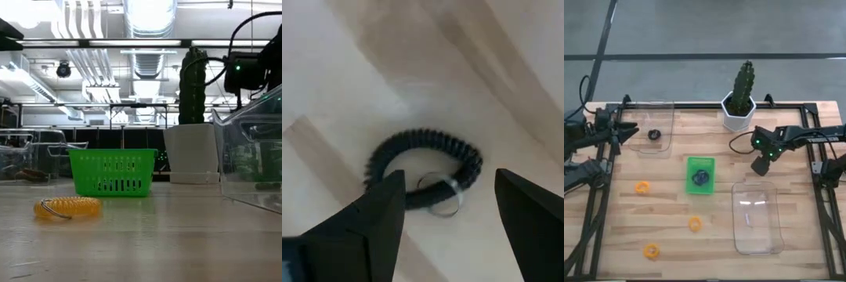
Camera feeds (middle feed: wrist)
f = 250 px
Looking at this photo, would you say the black coiled keychain at (425,160) is nearer to the camera than the point at (361,211)?
Answer: No.
Need depth of the point at (510,264) from the camera. Use a full sentence.
Answer: The estimated depth of the point at (510,264) from the camera is 12.9 cm.
Measure the point at (508,167) to the black coiled keychain at (425,160), straight line. Use a full sentence.
Answer: The real-world distance between the point at (508,167) and the black coiled keychain at (425,160) is approximately 4.0 cm.
From the camera's point of view, is the point at (324,57) more than 5.4 cm away?
Answer: Yes.
Along the viewing direction, how far away is the point at (440,58)? Use a full sentence.
Answer: From where the picture was taken, the point at (440,58) is about 11.6 cm away.
How far does the camera sit from the point at (337,180)? Use a full sentence.
Answer: The z-distance from the camera to the point at (337,180) is 13.2 cm.
Please give distance of the point at (361,211) from the point at (337,180). Reply in plain English.
Answer: Straight-line distance, the point at (361,211) to the point at (337,180): 7.0 cm.
Tell me the distance from the viewpoint to the point at (326,86). Use a full sentence.
Answer: The z-distance from the camera to the point at (326,86) is 12.6 cm.
